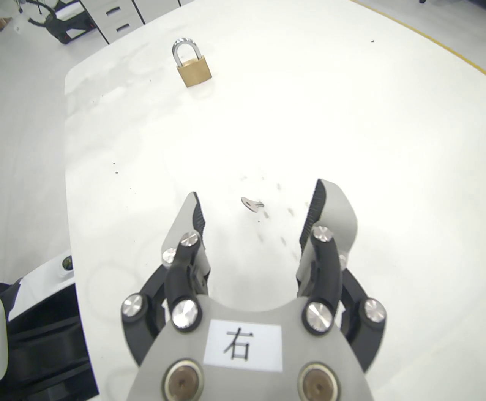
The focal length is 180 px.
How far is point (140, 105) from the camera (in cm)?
30.4
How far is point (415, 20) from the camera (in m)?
1.449
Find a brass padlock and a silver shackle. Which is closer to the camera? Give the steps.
Brass padlock: at (194, 71), depth ≈ 27.9 cm
Silver shackle: at (183, 41), depth ≈ 24.6 cm
Depths: 24.6 < 27.9
Closer to the camera: silver shackle
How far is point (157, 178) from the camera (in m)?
0.231
